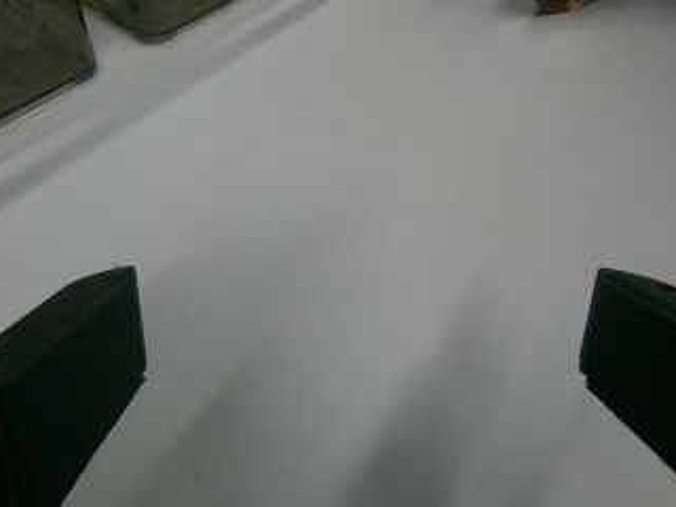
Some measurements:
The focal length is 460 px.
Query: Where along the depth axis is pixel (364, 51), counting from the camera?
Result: 21.5 cm
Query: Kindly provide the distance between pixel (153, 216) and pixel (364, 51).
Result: 13.0 cm
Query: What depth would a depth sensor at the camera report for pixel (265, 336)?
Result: 13.0 cm
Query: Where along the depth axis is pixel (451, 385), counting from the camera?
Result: 13.0 cm
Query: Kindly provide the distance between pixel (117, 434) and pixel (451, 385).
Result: 8.8 cm
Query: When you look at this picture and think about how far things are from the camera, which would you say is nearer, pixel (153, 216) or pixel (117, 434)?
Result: pixel (117, 434)
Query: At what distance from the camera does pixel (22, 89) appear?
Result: 15.8 cm
